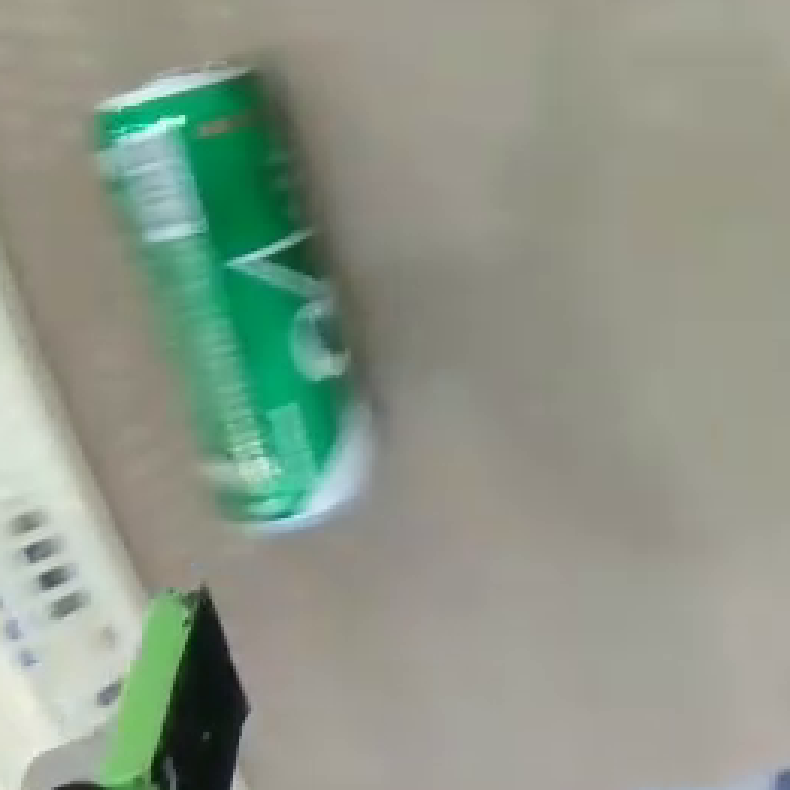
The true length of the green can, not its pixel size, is 13.0 cm.
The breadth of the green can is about 4.5 cm.
